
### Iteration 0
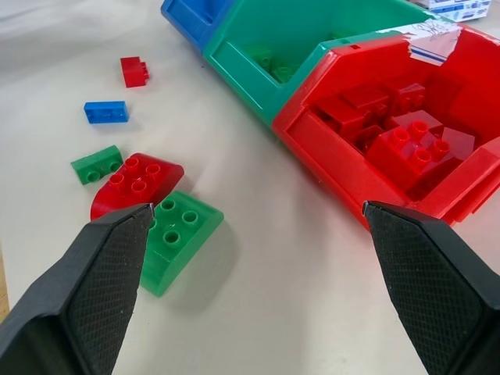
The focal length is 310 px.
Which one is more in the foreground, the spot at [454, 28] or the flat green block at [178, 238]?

Pretty sure it's the flat green block at [178, 238].

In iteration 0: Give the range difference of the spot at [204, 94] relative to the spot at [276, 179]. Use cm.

7.4 centimetres.

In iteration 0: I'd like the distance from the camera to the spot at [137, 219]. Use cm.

The depth is 8.8 centimetres.


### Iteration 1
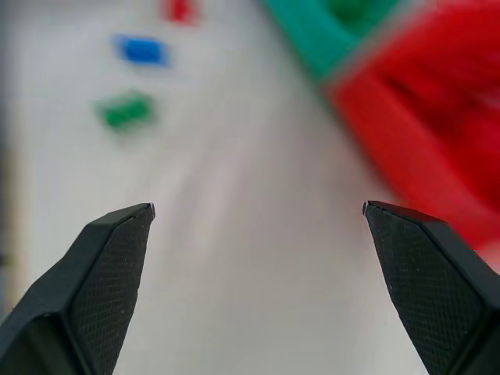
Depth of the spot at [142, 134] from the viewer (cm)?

It's 20.6 centimetres away.


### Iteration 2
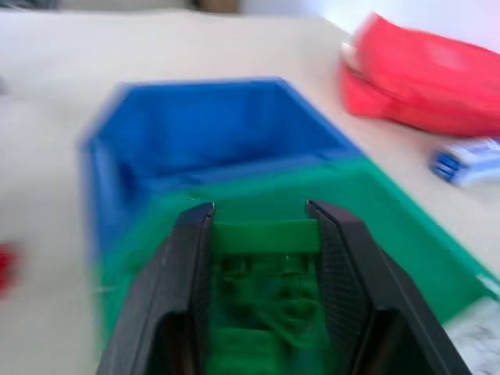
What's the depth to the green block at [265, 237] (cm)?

Roughly 8.7 centimetres.

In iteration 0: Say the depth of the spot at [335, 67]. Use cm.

Looks like 20.5 centimetres.

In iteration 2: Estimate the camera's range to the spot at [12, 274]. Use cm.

Around 19.2 centimetres.

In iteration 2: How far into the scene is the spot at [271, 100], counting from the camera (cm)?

Close to 28.0 centimetres.

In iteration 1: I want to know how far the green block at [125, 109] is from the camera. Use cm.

Its depth is about 20.8 centimetres.

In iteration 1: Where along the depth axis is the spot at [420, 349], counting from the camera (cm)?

7.2 centimetres.

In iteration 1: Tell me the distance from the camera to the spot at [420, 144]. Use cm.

About 15.3 centimetres from the camera.

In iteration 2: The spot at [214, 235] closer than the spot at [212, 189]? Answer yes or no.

yes

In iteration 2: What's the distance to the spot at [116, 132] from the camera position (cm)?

It's about 23.5 centimetres away.

